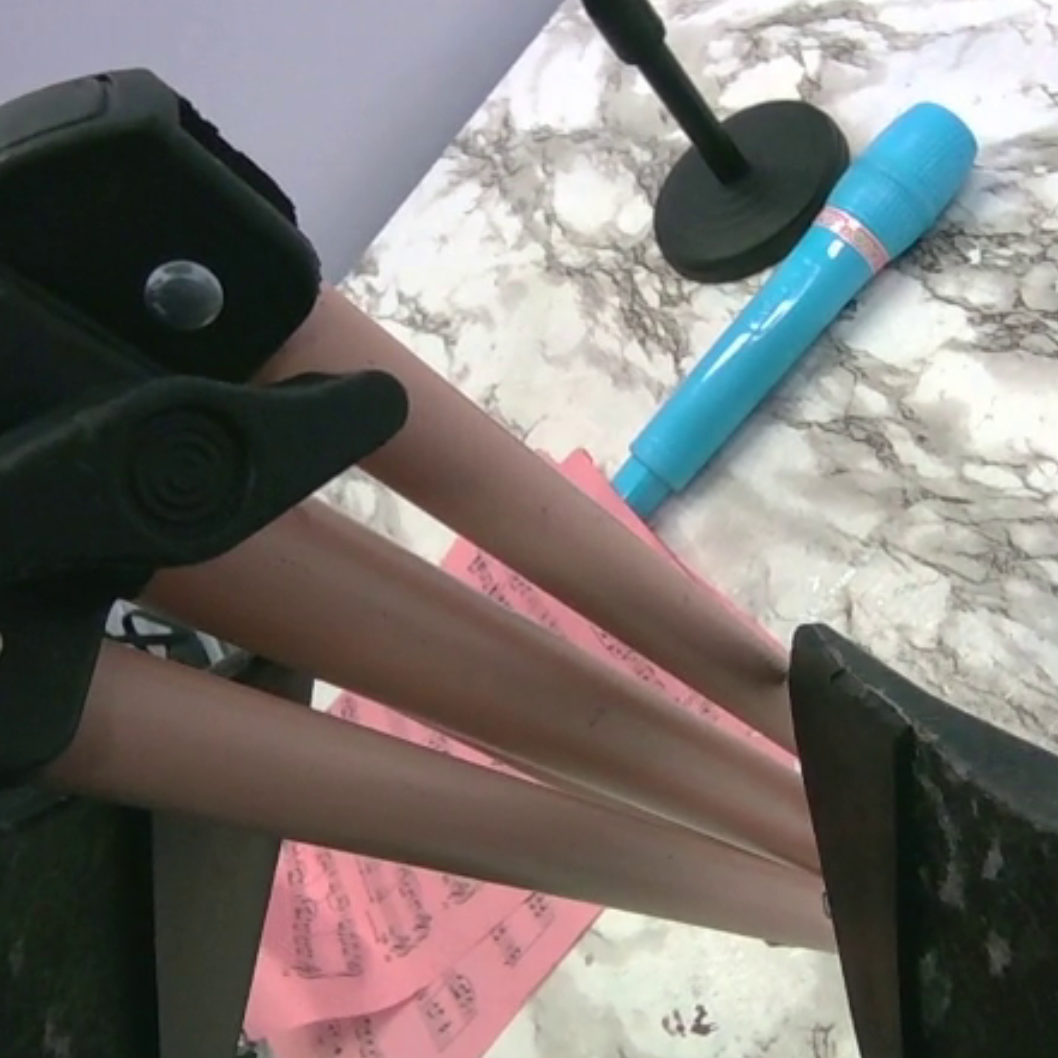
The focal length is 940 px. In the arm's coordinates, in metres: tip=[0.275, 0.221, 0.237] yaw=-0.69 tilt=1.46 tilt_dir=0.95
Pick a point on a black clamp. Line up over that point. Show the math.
Black clamp: at (53, 310)
Where the gripper would land: (957, 890)
Error right in the image ≈ 0.012 m (measured in the arm's xy plane; from this camera angle, the point appears left of the landing spot)
Error up in the image ≈ -0.008 m (measured in the arm's xy plane; from this camera angle, the point appears above the landing spot)
Image right, in the arm's axes = (cos(yaw), sin(yaw)) = (cos(-0.69), sin(-0.69)) = (0.771, -0.637)
Image up, in the arm's axes = (-sin(yaw), cos(yaw)) = (0.637, 0.771)
Move = error right · image right + error up · image up = 0.012 · (0.771, -0.637) + (-0.008) · (0.637, 0.771) = (0.004, -0.014) m
Target = tip + move = (0.275, 0.221) + (0.004, -0.014) = (0.279, 0.207) m
Distance to move = √(0.004² + (-0.014)²) = 0.015 m
Lined up to begin with (within 0.02 m)? 0.015 < 0.02, so yes
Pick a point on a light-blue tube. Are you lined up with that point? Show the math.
Light-blue tube: at (908, 178)
Where the gripper would land: (957, 890)
Error right in the image ≈ 0.051 m (measured in the arm's xy plane; from this camera angle, the point appears left of the landing spot)
Error up in the image ≈ 0.274 m
Image right, in the arm's axes = (cos(yaw), sin(yaw)) = (cos(-0.69), sin(-0.69)) = (0.771, -0.637)
Image up, in the arm's axes = (-sin(yaw), cos(yaw)) = (0.637, 0.771)
Move = error right · image right + error up · image up = 0.051 · (0.771, -0.637) + 0.274 · (0.637, 0.771) = (0.214, 0.179) m
Target = tip + move = (0.275, 0.221) + (0.214, 0.179) = (0.489, 0.400) m
Distance to move = √(0.214² + 0.179²) = 0.279 m
Lined up (within 0.02 m)? 0.279 ≥ 0.02, so no
